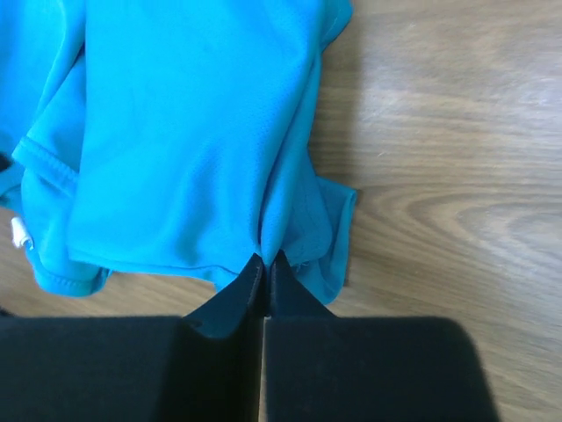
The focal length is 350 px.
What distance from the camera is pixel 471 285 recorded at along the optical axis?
0.502 feet

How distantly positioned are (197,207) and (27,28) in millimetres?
217

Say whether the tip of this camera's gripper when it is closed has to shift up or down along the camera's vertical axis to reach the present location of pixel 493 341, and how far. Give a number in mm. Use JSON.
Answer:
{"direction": "down", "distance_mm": 38}

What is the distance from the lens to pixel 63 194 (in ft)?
0.690

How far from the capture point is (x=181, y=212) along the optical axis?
0.148m

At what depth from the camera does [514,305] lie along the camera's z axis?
0.147m

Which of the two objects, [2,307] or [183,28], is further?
[2,307]

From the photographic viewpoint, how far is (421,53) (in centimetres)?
14.5

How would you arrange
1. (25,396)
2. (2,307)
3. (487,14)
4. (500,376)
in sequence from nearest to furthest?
(25,396), (487,14), (500,376), (2,307)

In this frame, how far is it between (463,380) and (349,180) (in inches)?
5.65

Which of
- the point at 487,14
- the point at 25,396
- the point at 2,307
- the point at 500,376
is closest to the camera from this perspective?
the point at 25,396

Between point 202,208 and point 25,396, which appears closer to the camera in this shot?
point 25,396

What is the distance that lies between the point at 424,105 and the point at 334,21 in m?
0.054

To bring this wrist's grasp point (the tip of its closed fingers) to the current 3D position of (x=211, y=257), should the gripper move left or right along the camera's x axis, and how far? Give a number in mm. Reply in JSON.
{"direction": "left", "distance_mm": 26}

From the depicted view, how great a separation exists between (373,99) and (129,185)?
12.1 centimetres

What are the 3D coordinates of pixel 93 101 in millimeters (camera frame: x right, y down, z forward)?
(-98, -57, 175)

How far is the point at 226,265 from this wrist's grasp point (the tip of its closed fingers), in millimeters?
19

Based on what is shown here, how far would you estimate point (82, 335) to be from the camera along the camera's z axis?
0.033m

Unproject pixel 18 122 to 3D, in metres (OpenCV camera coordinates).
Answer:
(-0.210, -0.072, 0.270)

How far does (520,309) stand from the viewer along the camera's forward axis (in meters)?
0.146

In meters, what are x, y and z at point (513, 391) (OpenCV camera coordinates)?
(0.103, 0.080, 0.153)

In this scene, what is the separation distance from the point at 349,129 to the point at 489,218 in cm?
7.3

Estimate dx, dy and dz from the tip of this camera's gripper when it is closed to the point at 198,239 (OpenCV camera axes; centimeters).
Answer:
(-3.2, -0.8, 0.4)

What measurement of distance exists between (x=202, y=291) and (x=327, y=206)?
0.109 metres

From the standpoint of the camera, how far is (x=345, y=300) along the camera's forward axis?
182 millimetres

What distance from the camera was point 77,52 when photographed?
203 millimetres

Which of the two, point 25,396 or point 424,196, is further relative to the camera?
point 424,196
